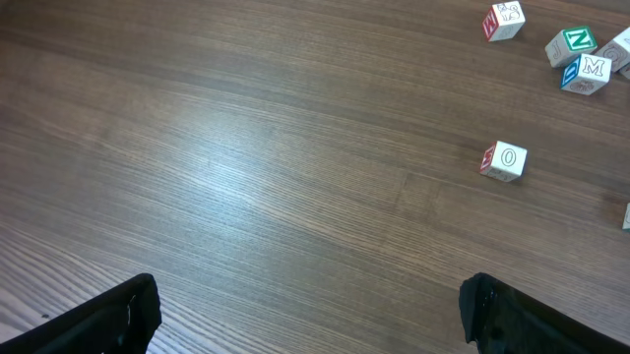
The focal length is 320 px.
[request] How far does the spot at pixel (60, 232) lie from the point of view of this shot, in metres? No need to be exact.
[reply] 0.37 metres, roughly.
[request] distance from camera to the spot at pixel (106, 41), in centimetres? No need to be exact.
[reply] I'd estimate 44 centimetres.
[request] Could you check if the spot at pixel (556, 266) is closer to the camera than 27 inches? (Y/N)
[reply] Y
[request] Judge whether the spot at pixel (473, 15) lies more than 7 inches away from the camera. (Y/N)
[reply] Y
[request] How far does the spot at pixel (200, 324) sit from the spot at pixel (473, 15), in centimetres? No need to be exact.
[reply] approx 50 centimetres
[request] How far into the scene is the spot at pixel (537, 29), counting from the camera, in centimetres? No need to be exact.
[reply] Close to 41 centimetres.
